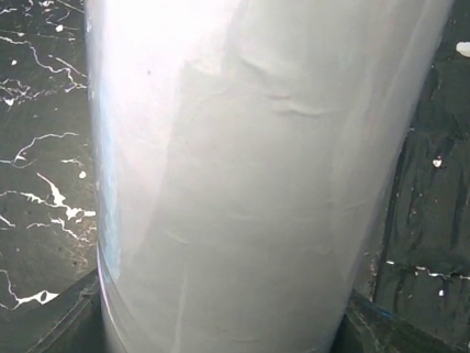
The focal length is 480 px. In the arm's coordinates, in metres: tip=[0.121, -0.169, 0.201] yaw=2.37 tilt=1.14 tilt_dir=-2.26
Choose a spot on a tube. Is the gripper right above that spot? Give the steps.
Tube: at (259, 46)
Spot straight below the gripper: (213, 273)
Error right in the picture ≈ 0.022 m
Error up in the picture ≈ 0.019 m
Picture right, in the arm's axes = (cos(yaw), sin(yaw)) = (cos(2.37), sin(2.37)) = (-0.717, 0.697)
Picture up, in the arm's axes = (-sin(yaw), cos(yaw)) = (-0.697, -0.717)
Move = error right × picture right + error up × picture up = 0.022 × (-0.717, 0.697) + 0.019 × (-0.697, -0.717) = (-0.029, 0.002) m
New position = tip + move = (0.121, -0.169) + (-0.029, 0.002) = (0.092, -0.167) m
Length of the move = √((-0.029)² + 0.002²) = 0.029 m
Lined up (within 0.02 m)? 0.029 ≥ 0.02, so no
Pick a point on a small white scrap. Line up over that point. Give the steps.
Small white scrap: at (467, 47)
Spot straight below the gripper: (213, 273)
Error right in the picture ≈ 0.155 m
Error up in the picture ≈ 0.189 m
Picture right, in the arm's axes = (cos(yaw), sin(yaw)) = (cos(2.37), sin(2.37)) = (-0.717, 0.697)
Picture up, in the arm's axes = (-sin(yaw), cos(yaw)) = (-0.697, -0.717)
Move = error right × picture right + error up × picture up = 0.155 × (-0.717, 0.697) + 0.189 × (-0.697, -0.717) = (-0.243, -0.027) m
New position = tip + move = (0.121, -0.169) + (-0.243, -0.027) = (-0.122, -0.196) m
Length of the move = √((-0.243)² + (-0.027)²) = 0.244 m
Already lined up (within 0.02 m)? 0.244 ≥ 0.02, so no
